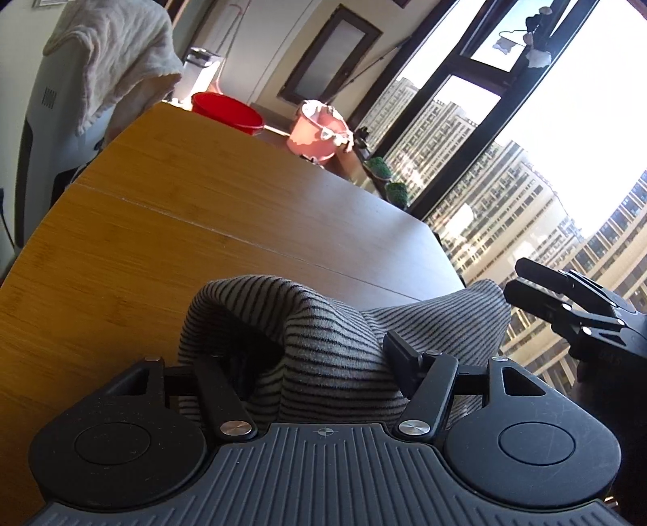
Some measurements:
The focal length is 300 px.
The spot at (393, 159) appears at a camera distance of 6.4 feet.
The camera is separated from the spot at (465, 202) by 4.5 feet.
From the viewpoint, the spot at (175, 308) is farther than the spot at (402, 346) by approximately 0.2 feet.
The depth of the spot at (392, 46) is 6.6 feet.
